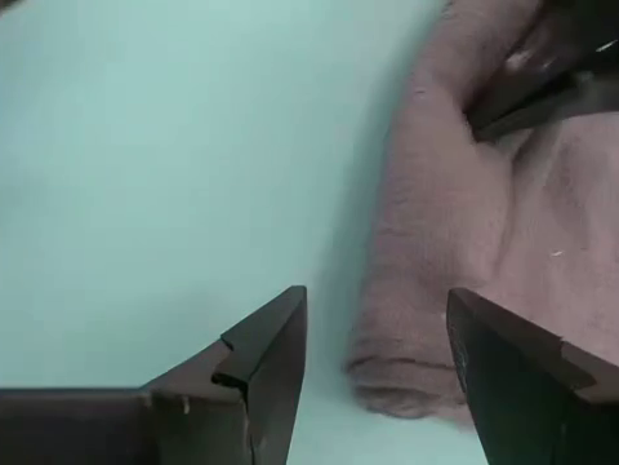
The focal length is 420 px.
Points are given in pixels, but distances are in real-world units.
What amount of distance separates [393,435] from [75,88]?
20.1 cm

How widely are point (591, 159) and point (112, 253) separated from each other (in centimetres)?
25.5

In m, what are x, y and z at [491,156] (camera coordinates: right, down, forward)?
(0.088, -0.037, 0.196)

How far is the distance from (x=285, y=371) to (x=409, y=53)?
24.4cm

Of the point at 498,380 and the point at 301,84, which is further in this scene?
the point at 301,84

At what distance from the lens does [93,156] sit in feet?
0.549

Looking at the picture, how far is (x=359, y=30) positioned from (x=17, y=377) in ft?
0.792

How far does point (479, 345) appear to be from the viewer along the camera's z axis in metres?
0.082

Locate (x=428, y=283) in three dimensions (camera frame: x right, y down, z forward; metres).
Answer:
(0.048, 0.020, 0.163)

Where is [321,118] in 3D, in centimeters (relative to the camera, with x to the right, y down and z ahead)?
(0.7, -6.1, 22.2)

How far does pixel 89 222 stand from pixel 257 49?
12.2 centimetres

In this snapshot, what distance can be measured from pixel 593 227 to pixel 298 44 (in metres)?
0.196

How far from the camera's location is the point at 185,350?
0.159 meters

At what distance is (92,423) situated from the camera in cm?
3.5

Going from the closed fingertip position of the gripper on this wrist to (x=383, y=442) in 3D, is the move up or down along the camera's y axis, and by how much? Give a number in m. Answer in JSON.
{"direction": "down", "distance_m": 0.074}

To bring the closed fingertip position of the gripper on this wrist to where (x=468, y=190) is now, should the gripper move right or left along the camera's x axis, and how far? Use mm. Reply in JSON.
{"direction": "right", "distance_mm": 53}

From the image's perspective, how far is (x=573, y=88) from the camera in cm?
17.1

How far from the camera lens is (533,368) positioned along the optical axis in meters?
0.064

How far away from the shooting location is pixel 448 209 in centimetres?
17.2

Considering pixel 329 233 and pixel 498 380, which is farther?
pixel 329 233

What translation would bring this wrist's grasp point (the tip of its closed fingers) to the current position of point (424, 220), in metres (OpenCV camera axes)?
(0.031, -0.024, 0.062)

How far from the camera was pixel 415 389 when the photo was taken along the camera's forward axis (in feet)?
0.491

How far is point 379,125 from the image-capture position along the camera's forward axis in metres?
0.238

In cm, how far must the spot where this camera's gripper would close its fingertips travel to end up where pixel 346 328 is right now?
8.4

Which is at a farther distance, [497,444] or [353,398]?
[353,398]
